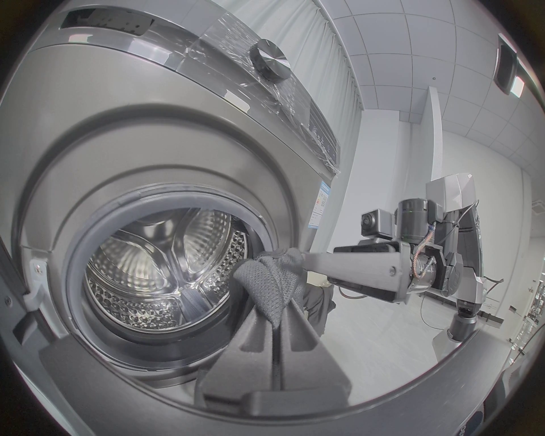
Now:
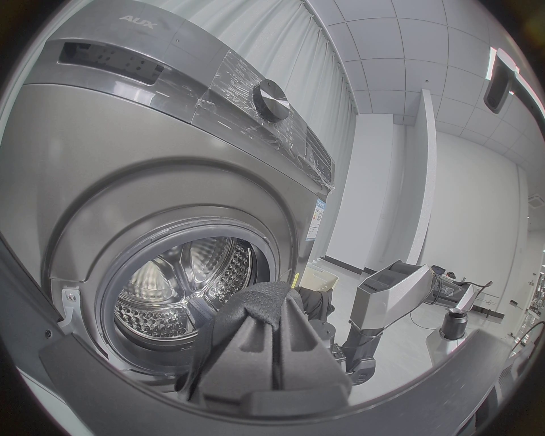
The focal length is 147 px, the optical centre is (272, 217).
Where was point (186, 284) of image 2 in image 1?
[179, 274]
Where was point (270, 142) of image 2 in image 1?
[269, 104]
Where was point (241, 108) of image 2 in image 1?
[236, 61]
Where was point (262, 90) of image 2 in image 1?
[260, 50]
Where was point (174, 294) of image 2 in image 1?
[167, 284]
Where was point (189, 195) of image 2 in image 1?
[169, 153]
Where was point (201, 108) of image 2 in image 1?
[190, 57]
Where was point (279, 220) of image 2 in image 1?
[278, 198]
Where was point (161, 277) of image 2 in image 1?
[153, 266]
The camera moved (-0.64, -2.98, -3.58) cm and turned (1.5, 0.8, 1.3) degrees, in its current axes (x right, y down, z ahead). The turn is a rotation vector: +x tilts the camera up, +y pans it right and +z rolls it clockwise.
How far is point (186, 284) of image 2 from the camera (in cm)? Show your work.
Same point in image 1: (179, 274)
Lens distortion: too large to triangulate
Depth ~ 46.2 cm
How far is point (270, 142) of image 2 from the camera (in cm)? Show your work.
Same point in image 1: (269, 104)
Lens distortion: too large to triangulate
Depth ~ 19.4 cm
